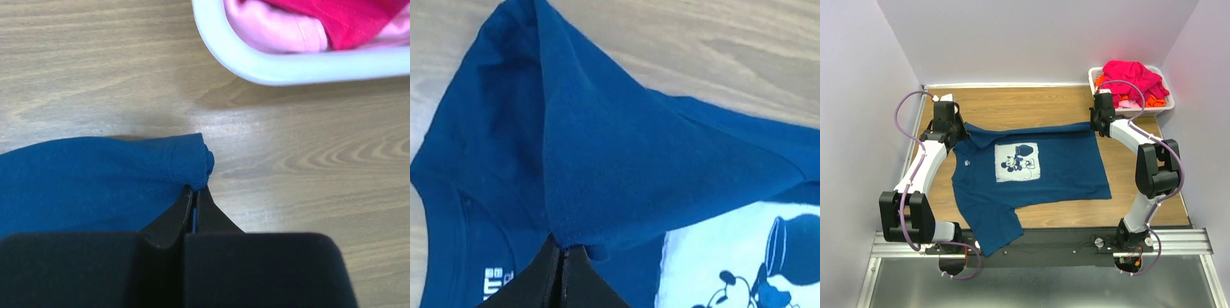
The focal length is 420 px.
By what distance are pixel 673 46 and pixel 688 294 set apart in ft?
0.611

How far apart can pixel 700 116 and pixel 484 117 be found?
157mm

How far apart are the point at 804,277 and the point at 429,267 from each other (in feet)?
0.952

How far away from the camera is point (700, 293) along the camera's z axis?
320 mm

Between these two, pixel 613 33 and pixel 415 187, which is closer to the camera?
pixel 415 187

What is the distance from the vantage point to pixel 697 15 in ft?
1.065

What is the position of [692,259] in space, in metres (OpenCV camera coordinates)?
(0.059, 0.081, 0.320)

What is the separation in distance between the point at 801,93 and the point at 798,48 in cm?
3.5

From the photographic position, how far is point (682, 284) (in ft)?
1.039

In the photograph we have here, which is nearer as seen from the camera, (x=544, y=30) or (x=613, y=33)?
(x=544, y=30)

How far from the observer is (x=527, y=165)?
27.6cm

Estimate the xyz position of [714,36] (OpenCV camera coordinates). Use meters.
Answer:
(0.074, -0.087, 0.328)

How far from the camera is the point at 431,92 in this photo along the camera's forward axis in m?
0.269

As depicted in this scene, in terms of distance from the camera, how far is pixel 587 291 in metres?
0.088

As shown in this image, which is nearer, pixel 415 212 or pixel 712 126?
pixel 415 212

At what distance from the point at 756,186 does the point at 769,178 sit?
0.043 feet

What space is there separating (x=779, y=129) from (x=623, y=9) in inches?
6.01

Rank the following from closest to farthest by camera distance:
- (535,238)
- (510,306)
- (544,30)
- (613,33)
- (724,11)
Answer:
(510,306) → (544,30) → (535,238) → (613,33) → (724,11)

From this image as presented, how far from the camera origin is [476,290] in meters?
0.268

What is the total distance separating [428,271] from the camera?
264 mm

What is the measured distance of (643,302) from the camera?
30.5cm

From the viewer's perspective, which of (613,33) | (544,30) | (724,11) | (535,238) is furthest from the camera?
(724,11)

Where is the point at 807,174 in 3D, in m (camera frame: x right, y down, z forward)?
(0.151, 0.017, 0.339)
